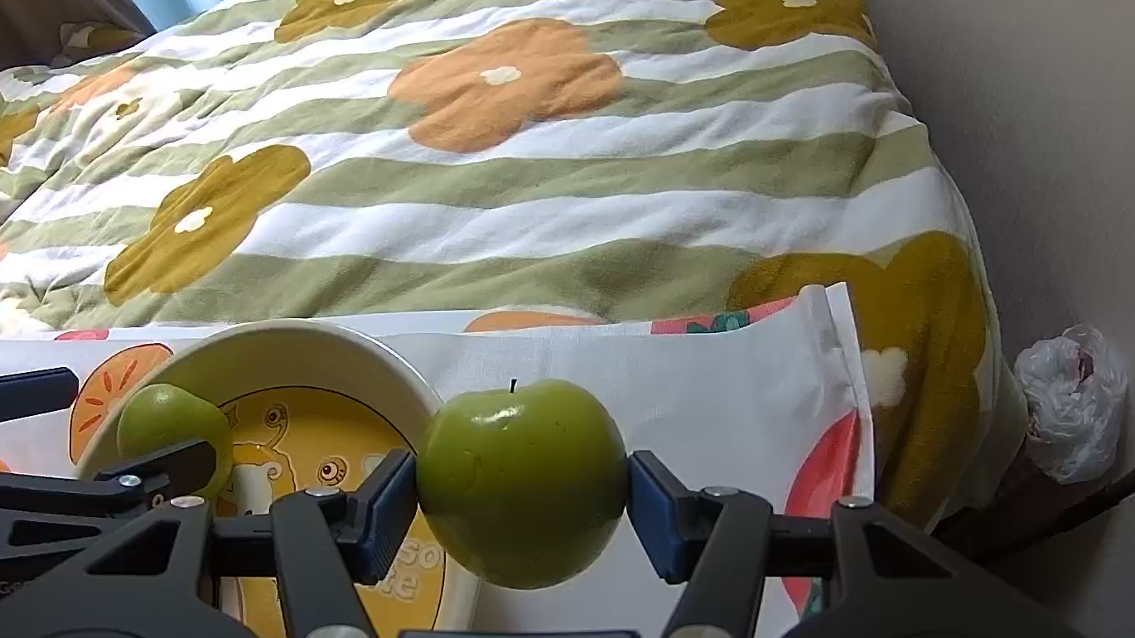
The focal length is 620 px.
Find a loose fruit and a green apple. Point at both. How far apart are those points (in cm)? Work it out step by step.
Loose fruit: at (173, 425), depth ~ 21.5 cm
Green apple: at (521, 480), depth ~ 12.1 cm
Difference across the image ~ 13.6 cm
Depth difference = 21.5 - 12.1 = 9.4 cm
Distance = sqrt(difference across the image**2 + depth difference**2) = sqrt(13.6**2 + 9.4**2) = 16.5 cm
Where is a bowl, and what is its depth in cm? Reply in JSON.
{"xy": [310, 346], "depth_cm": 25.5}
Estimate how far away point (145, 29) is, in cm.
137.2
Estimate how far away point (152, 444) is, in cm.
21.2
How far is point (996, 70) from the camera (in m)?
0.552
